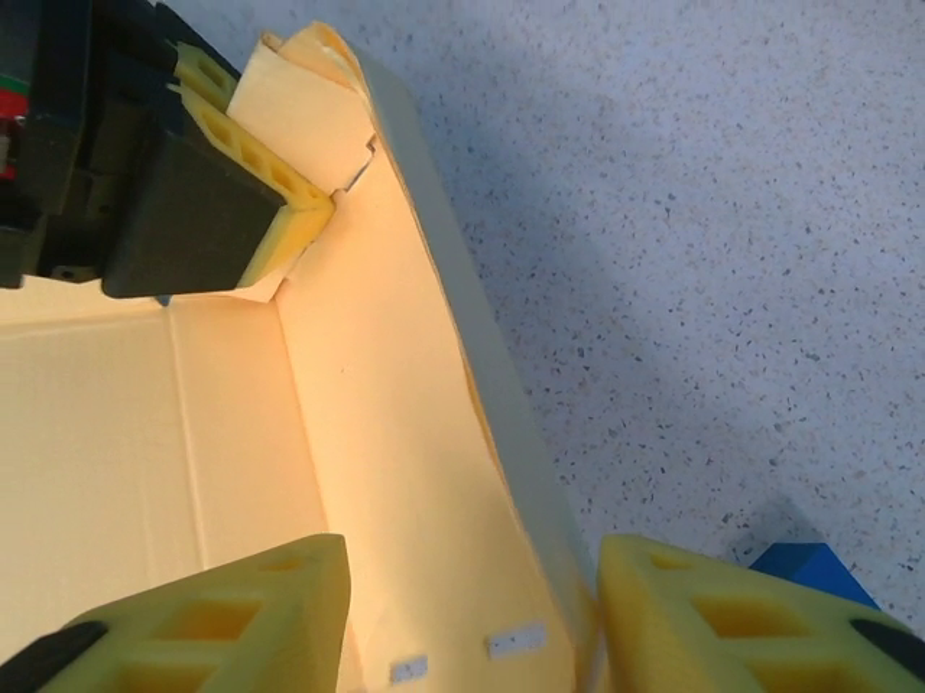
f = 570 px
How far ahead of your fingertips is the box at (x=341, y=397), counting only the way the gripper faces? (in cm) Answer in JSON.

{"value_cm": 9.5}

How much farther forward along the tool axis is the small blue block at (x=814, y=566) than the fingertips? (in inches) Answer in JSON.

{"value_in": 3.6}

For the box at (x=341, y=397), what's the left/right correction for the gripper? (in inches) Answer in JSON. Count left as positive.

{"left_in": 1.7}

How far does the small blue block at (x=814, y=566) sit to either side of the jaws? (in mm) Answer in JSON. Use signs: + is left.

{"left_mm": -134}

